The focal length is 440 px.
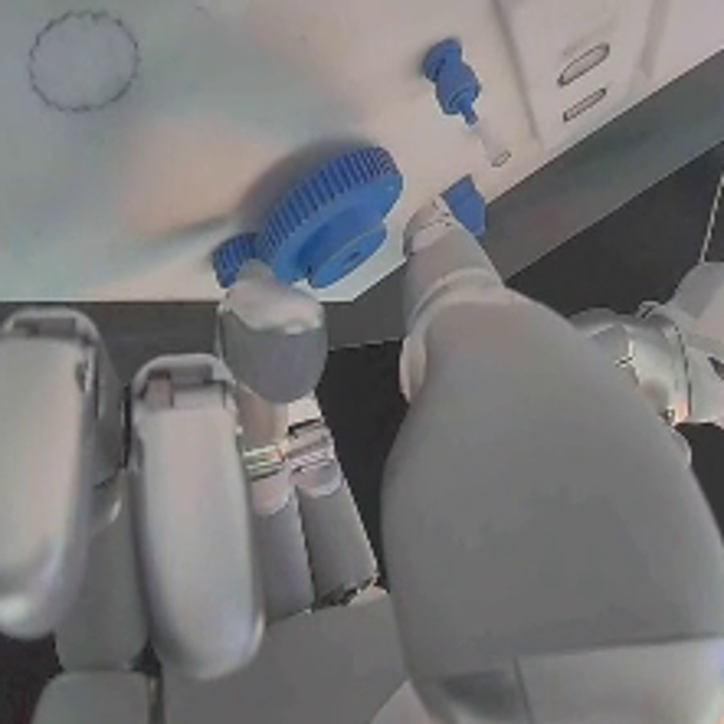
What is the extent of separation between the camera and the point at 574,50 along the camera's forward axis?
0.135 meters

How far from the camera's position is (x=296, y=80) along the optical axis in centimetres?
11.0

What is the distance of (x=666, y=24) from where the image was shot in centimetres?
13.6

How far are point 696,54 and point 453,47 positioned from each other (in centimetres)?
17.9

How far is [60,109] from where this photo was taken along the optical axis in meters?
0.079

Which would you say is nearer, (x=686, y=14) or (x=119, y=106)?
(x=119, y=106)

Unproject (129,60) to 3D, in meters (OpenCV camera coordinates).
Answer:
(-0.050, -0.051, 0.079)

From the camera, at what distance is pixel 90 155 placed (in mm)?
96

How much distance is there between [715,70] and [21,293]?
400 mm

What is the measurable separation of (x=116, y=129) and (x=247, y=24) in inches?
1.51

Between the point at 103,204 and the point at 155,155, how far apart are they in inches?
0.86

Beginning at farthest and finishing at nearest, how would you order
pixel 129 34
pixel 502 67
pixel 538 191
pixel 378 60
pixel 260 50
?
pixel 538 191, pixel 502 67, pixel 378 60, pixel 260 50, pixel 129 34

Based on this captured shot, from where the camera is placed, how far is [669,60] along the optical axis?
175 mm

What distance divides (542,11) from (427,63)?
3.8cm

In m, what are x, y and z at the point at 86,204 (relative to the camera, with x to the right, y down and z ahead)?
(-0.080, -0.035, 0.111)

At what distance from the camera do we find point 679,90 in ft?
0.754

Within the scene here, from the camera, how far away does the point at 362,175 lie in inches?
5.75

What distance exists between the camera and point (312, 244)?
157mm

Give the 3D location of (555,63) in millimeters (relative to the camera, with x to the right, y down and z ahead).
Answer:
(71, -89, 140)

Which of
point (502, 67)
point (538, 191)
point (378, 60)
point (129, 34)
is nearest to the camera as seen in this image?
point (129, 34)

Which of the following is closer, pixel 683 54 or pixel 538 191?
pixel 683 54

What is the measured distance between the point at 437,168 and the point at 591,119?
9.5cm

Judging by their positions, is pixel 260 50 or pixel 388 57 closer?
pixel 260 50
